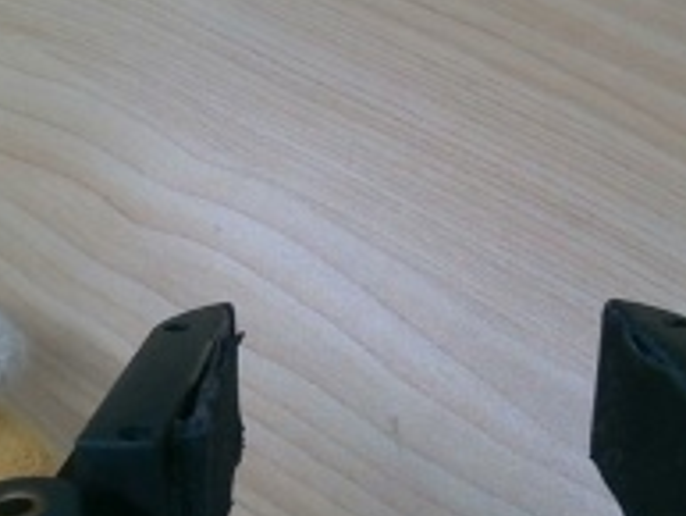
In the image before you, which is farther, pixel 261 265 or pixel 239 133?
pixel 239 133

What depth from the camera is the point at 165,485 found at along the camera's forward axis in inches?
2.69

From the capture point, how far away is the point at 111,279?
0.210m

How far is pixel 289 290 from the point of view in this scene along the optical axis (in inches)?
8.05

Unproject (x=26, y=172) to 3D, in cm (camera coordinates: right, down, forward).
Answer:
(-9.4, -2.5, 23.3)

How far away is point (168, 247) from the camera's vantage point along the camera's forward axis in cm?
21.5

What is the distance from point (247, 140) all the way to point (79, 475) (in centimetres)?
17.5

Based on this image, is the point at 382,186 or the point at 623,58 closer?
the point at 382,186

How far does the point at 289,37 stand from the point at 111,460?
0.210 m

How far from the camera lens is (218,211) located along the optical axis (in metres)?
0.220

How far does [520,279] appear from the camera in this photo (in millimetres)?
201

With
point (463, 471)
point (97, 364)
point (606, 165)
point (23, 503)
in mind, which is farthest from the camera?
point (606, 165)

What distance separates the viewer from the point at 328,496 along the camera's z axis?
174mm

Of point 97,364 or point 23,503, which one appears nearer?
point 23,503

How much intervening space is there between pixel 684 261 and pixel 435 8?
11.7 cm

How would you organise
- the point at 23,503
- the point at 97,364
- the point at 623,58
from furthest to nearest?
the point at 623,58 > the point at 97,364 > the point at 23,503

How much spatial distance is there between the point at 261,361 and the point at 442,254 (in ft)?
0.183

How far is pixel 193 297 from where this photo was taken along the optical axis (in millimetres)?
206

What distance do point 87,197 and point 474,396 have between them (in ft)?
0.409

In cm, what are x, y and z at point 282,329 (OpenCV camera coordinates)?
(-1.5, 1.8, 19.8)

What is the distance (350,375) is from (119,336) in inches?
2.42

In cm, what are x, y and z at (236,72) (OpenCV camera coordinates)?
(-3.4, -5.8, 25.0)

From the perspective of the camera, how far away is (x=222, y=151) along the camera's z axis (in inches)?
9.14
